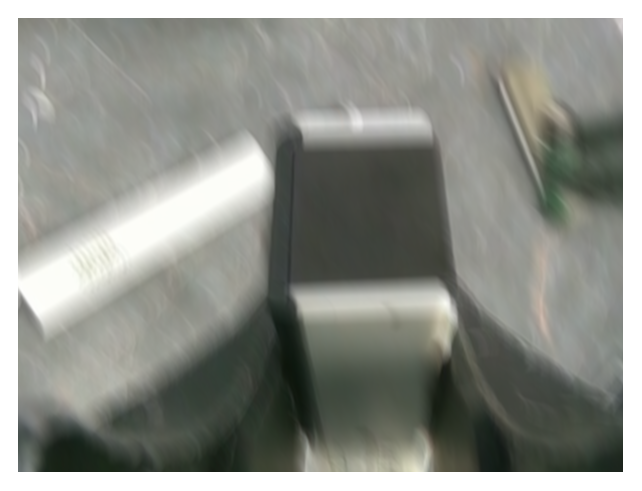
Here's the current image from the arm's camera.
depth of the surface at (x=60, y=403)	0.32m
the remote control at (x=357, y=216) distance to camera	0.09m
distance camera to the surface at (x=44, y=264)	0.32m
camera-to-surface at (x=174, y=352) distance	0.35m
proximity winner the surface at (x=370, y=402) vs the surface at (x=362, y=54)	the surface at (x=370, y=402)
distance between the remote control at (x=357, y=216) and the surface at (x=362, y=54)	0.40m
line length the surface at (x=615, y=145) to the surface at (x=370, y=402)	0.12m
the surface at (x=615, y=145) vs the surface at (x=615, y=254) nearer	the surface at (x=615, y=145)
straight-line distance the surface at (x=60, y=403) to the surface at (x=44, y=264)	0.06m
